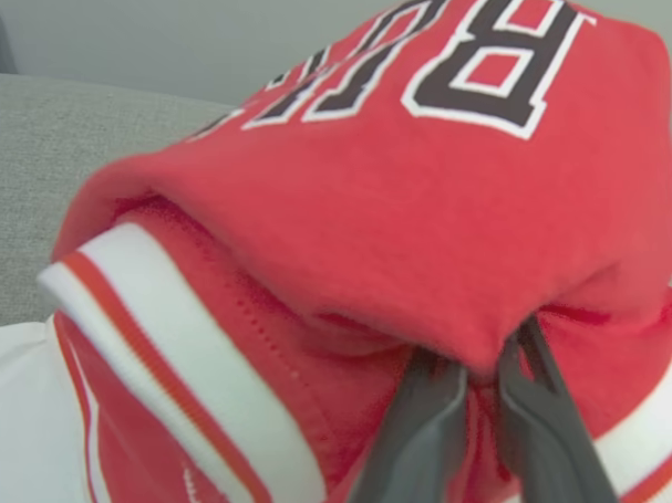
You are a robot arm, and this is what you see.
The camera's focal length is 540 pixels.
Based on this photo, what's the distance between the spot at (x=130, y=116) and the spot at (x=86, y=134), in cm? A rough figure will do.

Roughly 3cm.

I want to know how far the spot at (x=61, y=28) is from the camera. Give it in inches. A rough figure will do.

Roughly 23in.

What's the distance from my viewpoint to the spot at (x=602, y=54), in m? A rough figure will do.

Roughly 0.12m.

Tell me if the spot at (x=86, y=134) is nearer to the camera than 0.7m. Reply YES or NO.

YES.

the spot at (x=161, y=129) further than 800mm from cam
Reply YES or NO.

NO.

